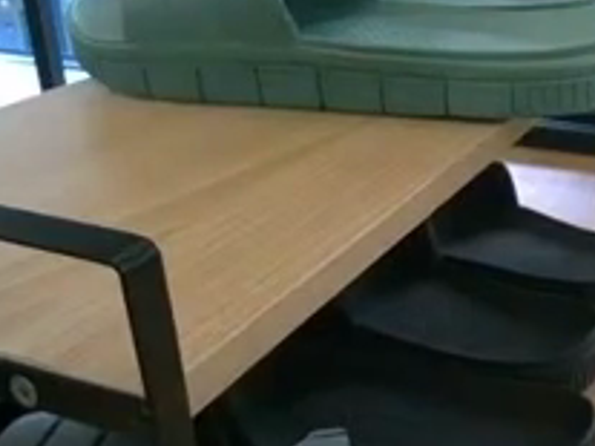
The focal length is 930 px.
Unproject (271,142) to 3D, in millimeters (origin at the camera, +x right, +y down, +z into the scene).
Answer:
(-8, -29, 356)

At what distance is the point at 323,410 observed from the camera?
38.5 centimetres

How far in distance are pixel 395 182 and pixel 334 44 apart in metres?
0.09

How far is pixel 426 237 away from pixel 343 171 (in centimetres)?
21.5

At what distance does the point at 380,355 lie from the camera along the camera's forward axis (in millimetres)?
434

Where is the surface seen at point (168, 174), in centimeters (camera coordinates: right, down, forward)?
(-4.2, -1.6, 32.7)

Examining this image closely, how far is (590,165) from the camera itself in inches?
29.06

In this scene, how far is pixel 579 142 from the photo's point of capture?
780 millimetres

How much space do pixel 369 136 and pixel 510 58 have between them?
0.06m

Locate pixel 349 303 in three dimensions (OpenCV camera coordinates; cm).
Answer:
(2.8, 4.2, 47.8)

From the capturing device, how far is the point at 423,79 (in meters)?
0.36

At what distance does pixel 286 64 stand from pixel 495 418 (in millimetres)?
168

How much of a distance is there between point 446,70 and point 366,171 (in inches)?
2.66

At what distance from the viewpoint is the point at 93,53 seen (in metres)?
0.42

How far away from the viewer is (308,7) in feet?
1.40

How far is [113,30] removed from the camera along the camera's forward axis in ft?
1.37

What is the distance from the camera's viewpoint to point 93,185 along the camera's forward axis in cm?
31.9
